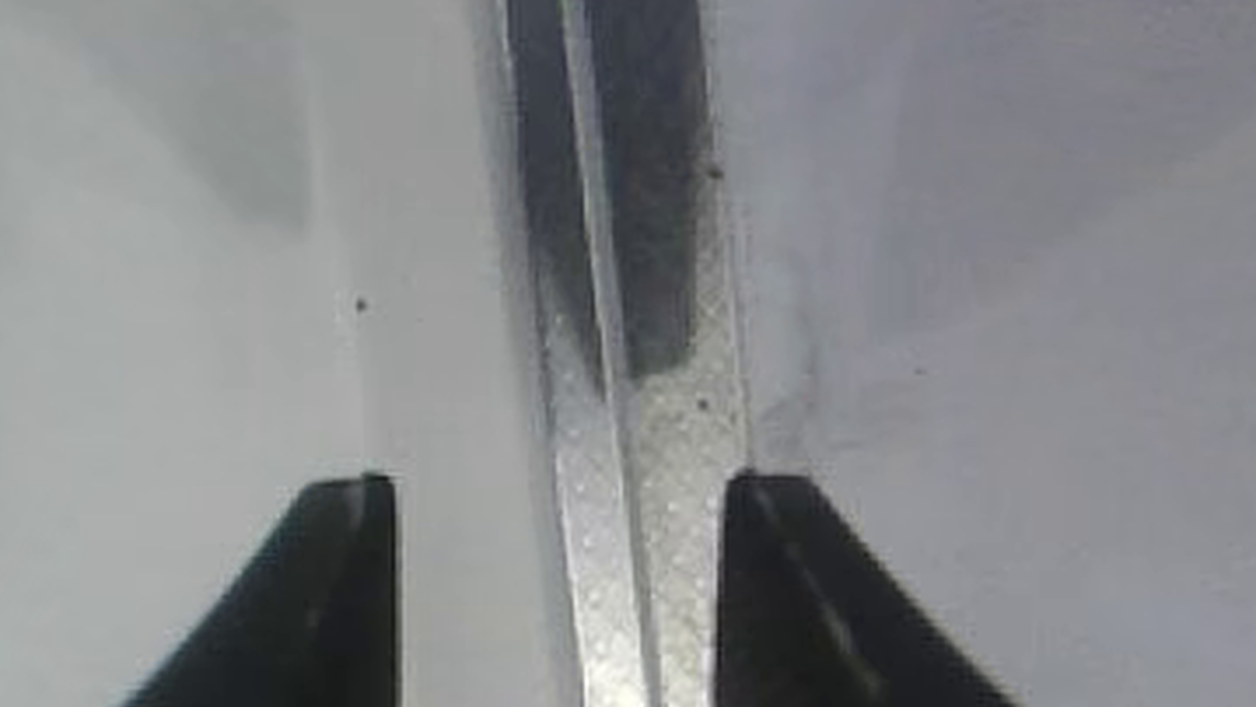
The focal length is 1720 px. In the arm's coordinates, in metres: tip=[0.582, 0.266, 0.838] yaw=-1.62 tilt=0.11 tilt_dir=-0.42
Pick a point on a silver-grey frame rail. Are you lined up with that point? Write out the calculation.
Silver-grey frame rail: at (617, 421)
Spot straight below the gripper: (542, 417)
Offset right in the picture ~ 0.007 m
Offset up in the picture ~ 0.000 m
Picture right, in the arm's axes = (cos(yaw), sin(yaw)) = (cos(-1.62), sin(-1.62)) = (-0.049, -0.999)
Picture up, in the arm's axes = (-sin(yaw), cos(yaw)) = (0.999, -0.049)
Move = offset right * picture right + offset up * picture up = 0.007 * (-0.049, -0.999) + 0.000 * (0.999, -0.049) = (0.000, -0.007) m
Goal = tip + move = (0.582, 0.266) + (0.000, -0.007) = (0.582, 0.259) m
Length of the move = sqrt(0.000**2 + (-0.007)**2) = 0.007 m
Lined up (within 0.02 m)? 0.007 < 0.02, so yes
